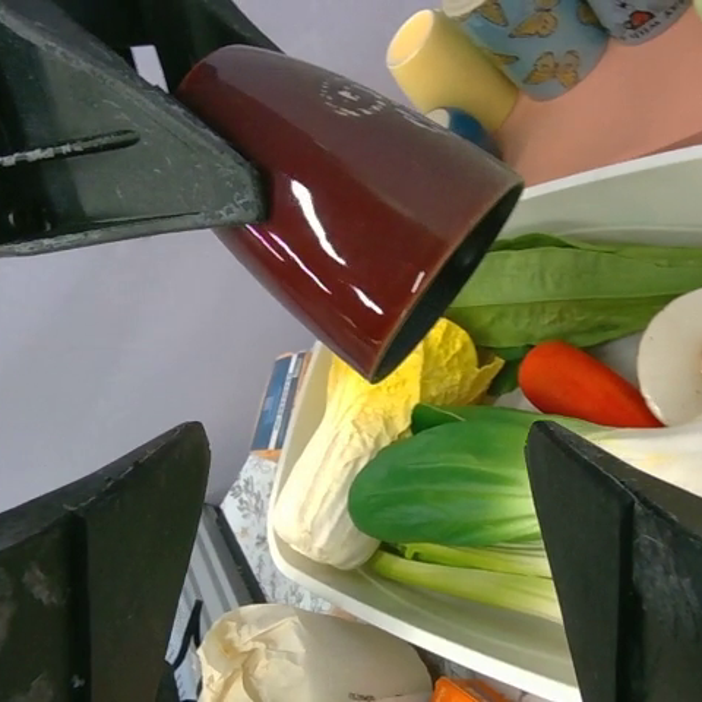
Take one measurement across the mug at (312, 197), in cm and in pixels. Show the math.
True size ≈ 5.5 cm
Opposite edges: (255, 274), (386, 99)
Size in the image = √((386 - 255)² + (274 - 99)²) = 219 px
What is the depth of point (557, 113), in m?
0.515
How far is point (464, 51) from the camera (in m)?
0.524
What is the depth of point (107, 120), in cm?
15.2
